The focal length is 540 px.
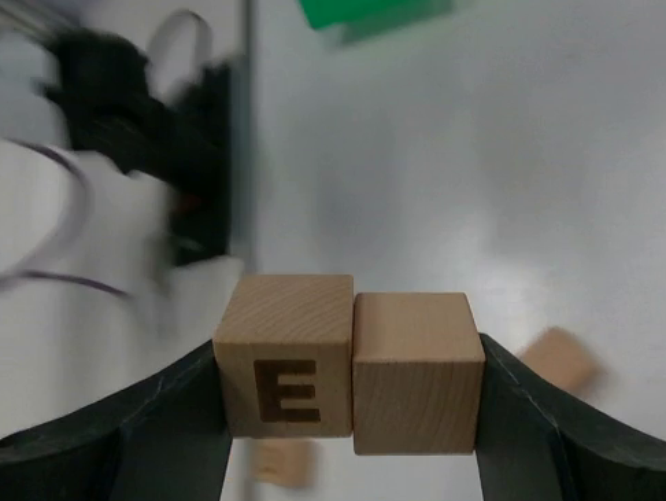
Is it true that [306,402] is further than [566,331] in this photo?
No

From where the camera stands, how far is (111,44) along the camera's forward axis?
0.42 metres

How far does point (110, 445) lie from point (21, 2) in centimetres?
79.7

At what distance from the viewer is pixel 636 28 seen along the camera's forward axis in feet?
1.04

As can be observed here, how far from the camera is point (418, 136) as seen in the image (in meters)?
0.40

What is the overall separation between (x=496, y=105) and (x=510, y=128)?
0.072ft

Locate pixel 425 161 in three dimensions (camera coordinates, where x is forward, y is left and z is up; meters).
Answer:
(0.386, -0.067, 0.064)

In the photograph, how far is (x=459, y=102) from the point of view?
381 mm

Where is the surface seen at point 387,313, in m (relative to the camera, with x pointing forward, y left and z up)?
(0.130, -0.013, -0.015)

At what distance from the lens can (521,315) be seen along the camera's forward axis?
315mm

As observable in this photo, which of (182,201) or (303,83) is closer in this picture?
(303,83)

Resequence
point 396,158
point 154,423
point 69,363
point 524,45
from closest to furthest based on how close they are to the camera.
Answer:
point 154,423
point 524,45
point 396,158
point 69,363

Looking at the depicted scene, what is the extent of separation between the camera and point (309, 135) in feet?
1.53

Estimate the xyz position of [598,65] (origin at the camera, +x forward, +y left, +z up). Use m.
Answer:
(0.325, -0.164, 0.115)

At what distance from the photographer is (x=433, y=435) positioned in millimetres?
121

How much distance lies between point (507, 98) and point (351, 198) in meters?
0.14

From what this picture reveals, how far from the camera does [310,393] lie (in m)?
0.12

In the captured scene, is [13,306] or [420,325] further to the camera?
[13,306]

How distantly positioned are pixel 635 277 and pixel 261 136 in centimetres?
34.1

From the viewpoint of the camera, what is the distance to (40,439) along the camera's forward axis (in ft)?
0.25

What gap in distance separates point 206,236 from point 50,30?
17.30 inches

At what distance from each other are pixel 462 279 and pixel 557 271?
0.198 feet

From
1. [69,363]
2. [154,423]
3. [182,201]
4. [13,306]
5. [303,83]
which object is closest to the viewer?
[154,423]
